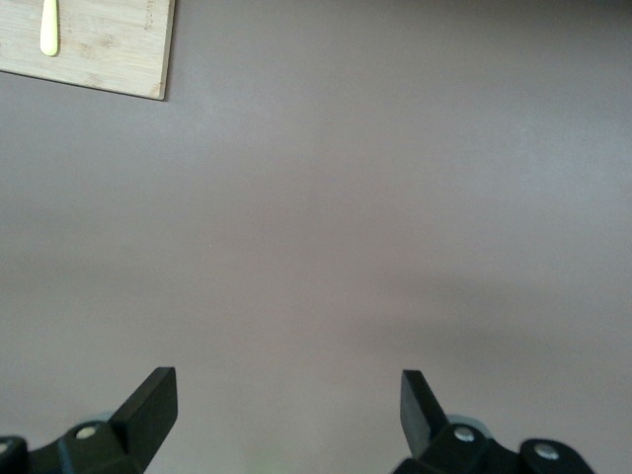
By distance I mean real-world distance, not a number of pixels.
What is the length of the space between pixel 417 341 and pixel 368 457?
0.754 ft

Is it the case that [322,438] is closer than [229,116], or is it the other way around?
[229,116]

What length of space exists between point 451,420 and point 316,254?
365 mm

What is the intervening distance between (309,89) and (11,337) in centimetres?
63.4

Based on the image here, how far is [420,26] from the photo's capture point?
0.53 meters

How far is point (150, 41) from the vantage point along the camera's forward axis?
53.3cm

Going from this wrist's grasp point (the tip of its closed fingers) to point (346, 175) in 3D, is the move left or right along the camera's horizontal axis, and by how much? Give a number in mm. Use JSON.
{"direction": "right", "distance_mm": 52}

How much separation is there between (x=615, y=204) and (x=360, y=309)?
0.42 meters

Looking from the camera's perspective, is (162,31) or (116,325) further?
(116,325)

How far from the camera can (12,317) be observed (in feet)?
2.06

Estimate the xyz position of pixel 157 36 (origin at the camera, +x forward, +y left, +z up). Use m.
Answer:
(0.531, 0.226, 0.284)

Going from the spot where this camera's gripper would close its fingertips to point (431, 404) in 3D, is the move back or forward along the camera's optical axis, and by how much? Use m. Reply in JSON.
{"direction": "back", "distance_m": 0.045}

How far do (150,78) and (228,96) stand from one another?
0.11 metres

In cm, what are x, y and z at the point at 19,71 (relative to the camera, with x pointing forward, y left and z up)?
(55.0, 43.4, 24.2)

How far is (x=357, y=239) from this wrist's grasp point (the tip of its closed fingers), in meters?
0.44

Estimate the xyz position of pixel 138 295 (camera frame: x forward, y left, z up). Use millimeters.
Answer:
(615, 291, -93)

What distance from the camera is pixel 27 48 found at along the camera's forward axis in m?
0.54

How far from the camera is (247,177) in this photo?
1.893 ft

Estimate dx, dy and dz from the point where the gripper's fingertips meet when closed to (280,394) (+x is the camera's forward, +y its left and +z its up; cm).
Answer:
(47.7, 5.2, -20.3)

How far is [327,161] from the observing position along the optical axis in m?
0.57

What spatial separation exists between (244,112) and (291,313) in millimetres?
318

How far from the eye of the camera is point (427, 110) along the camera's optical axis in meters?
0.55

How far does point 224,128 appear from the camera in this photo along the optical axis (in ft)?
1.85

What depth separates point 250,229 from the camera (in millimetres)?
591

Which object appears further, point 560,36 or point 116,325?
point 116,325
